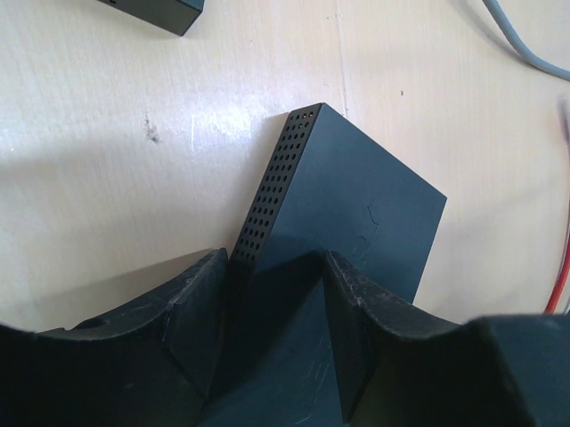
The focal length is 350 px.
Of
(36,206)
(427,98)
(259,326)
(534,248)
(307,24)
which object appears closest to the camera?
(36,206)

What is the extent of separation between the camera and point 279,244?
0.448 feet

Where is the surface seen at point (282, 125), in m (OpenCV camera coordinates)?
(-0.002, -0.042, 0.159)

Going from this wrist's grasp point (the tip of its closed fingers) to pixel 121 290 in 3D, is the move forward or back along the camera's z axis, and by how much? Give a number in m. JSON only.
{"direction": "back", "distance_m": 0.020}

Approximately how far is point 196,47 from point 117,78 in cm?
3.3

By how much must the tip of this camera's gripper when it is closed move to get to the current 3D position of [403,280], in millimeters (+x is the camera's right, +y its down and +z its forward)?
(64, 15, 25)

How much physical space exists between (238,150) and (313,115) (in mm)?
35

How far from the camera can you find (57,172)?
115mm

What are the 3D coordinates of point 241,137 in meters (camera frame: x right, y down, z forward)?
(-0.019, -0.035, 0.149)

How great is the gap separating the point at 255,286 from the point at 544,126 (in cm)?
30.0

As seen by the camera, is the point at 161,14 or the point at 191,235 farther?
the point at 191,235

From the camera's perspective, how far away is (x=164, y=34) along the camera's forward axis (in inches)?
5.06

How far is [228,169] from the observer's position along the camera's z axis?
14.7 centimetres

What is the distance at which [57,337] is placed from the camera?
0.04 metres

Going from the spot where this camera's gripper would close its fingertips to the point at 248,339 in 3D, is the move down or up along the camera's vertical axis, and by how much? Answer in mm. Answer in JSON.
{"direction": "down", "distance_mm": 31}

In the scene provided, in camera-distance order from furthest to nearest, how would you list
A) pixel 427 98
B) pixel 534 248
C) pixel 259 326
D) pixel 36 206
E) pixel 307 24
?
pixel 534 248, pixel 427 98, pixel 307 24, pixel 259 326, pixel 36 206

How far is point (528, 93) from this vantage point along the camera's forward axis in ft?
0.90

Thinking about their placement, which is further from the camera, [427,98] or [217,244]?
[427,98]

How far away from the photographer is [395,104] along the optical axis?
0.645ft

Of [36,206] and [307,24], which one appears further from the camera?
[307,24]

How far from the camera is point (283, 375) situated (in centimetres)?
14.5

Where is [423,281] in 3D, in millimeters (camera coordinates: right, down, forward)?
(89, 41, 226)

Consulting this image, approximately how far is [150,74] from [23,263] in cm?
7.8

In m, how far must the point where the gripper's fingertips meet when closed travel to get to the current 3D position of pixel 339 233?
0.03

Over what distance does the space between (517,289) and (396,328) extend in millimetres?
295

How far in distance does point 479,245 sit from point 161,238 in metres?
0.23

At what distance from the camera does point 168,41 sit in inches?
5.10
